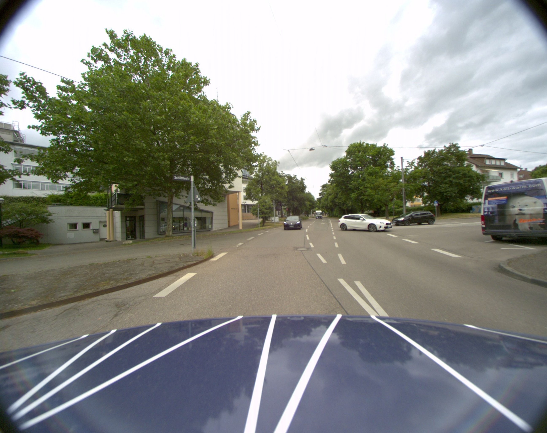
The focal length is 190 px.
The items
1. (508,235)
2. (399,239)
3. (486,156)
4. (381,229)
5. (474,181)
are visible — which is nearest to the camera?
(508,235)

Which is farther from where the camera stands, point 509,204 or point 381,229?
point 381,229

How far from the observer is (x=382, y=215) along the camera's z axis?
60.1 meters

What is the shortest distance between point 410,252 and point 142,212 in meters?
21.7

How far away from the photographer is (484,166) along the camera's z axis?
1542 inches

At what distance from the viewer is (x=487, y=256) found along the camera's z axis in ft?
23.2

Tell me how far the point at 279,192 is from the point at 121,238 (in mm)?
20837

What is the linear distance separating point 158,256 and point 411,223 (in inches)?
871

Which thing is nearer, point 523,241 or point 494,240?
point 523,241

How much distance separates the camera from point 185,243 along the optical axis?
510 inches

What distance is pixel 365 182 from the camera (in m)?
33.8

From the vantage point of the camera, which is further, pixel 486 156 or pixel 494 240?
pixel 486 156

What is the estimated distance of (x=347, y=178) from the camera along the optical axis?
37205 millimetres

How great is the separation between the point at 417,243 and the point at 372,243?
90.5 inches

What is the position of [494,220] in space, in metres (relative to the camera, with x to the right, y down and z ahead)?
(9.09, 0.06, 7.94)

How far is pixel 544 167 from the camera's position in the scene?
53558 millimetres

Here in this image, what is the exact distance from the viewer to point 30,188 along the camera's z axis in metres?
43.4

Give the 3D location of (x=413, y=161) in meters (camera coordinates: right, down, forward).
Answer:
(20.97, -8.63, 28.92)

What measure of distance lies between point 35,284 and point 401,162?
35.4 meters

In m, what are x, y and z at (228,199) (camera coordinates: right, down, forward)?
(-7.69, -3.10, 31.89)

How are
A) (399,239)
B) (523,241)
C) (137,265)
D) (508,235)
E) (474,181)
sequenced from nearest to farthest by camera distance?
1. (137,265)
2. (523,241)
3. (508,235)
4. (399,239)
5. (474,181)

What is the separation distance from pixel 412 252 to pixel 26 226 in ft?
101

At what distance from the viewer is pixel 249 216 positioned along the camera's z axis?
2373 inches
